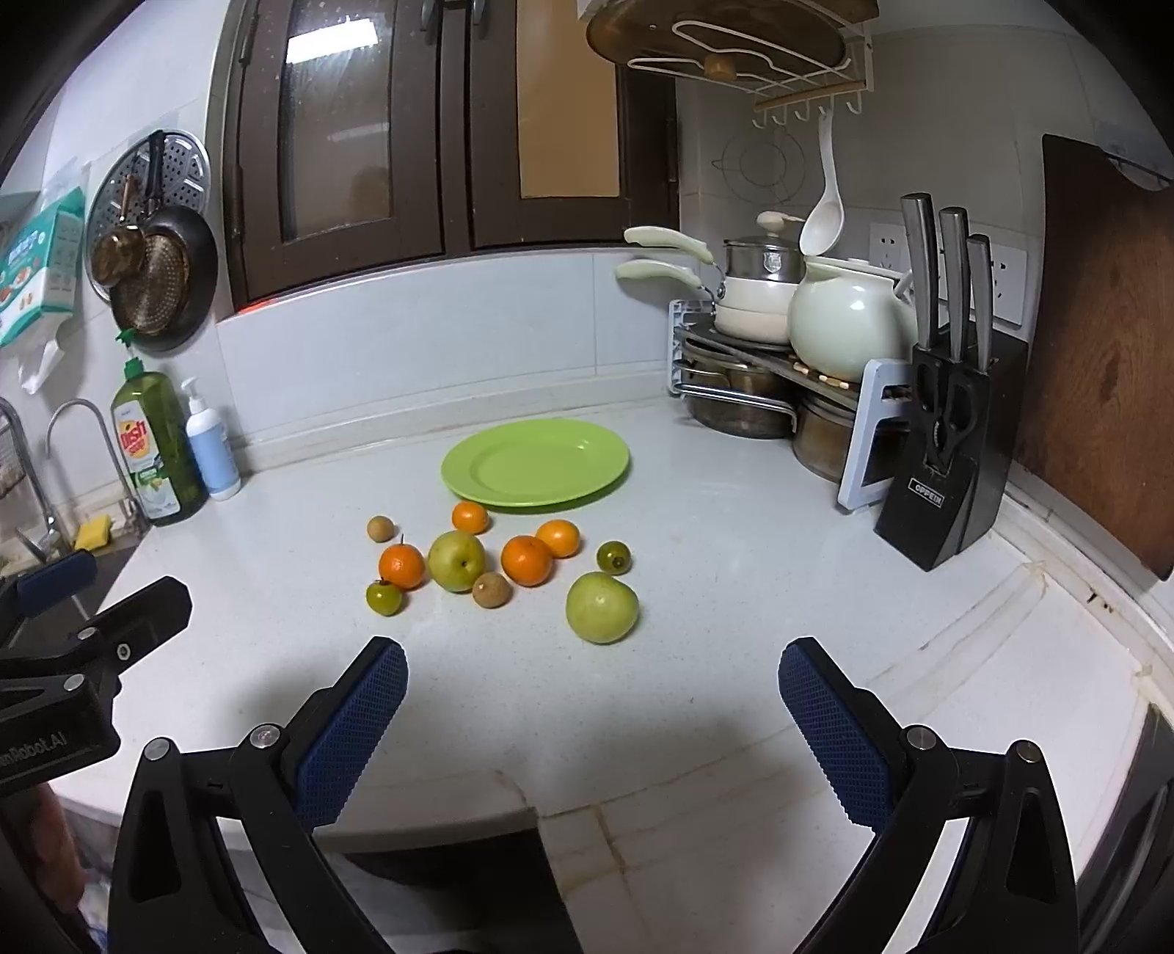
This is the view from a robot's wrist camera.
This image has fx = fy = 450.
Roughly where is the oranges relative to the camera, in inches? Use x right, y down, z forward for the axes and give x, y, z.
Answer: (-2.0, 1.7, 13.6)
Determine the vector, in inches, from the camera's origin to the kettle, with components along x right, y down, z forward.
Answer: (9.9, -7.4, 14.4)
